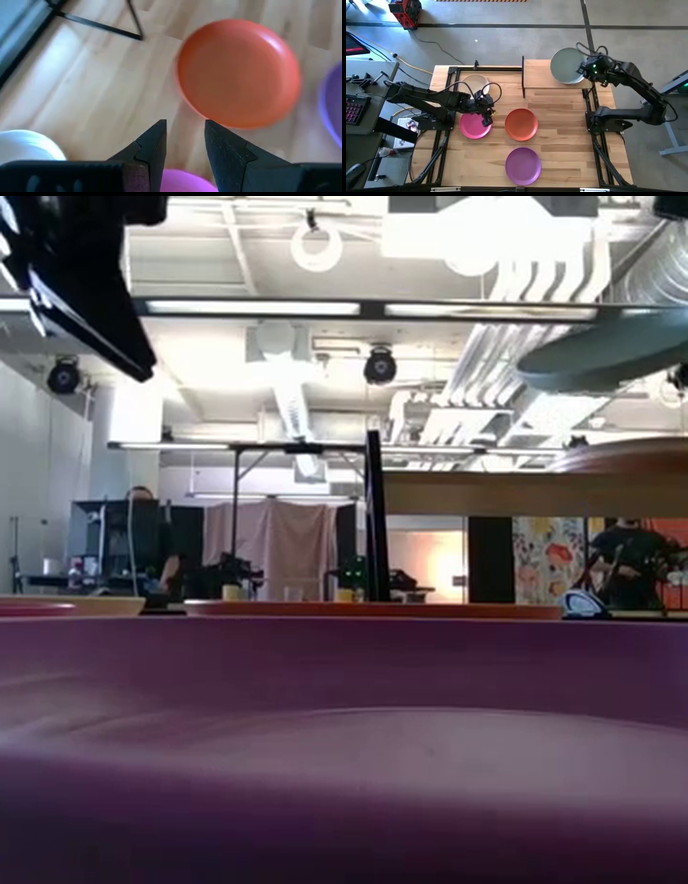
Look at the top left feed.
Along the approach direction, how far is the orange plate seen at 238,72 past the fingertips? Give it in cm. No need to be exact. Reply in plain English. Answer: The along-axis distance from the fingertips to the orange plate seen at 238,72 works out to 21 cm.
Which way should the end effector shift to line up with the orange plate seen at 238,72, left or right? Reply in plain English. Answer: Measured against the claw, the orange plate seen at 238,72 lies right.
